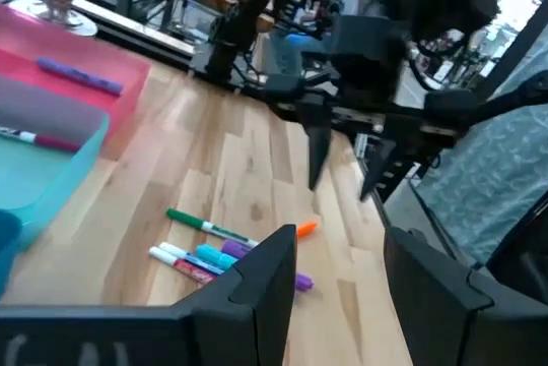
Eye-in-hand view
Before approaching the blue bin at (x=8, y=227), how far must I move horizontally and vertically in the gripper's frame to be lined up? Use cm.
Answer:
left: 25.1 / down: 6.2
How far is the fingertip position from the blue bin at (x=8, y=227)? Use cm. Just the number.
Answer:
28.9
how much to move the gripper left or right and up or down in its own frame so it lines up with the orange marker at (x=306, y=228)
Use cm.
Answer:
left: 2.6 / down: 17.6
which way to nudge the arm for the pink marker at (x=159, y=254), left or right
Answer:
left
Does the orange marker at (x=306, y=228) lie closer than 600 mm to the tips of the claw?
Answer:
Yep.
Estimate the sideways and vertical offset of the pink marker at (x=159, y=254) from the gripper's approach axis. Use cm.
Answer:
left: 18.1 / down: 13.6
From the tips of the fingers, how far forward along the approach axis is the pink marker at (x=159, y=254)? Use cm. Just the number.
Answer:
21.1
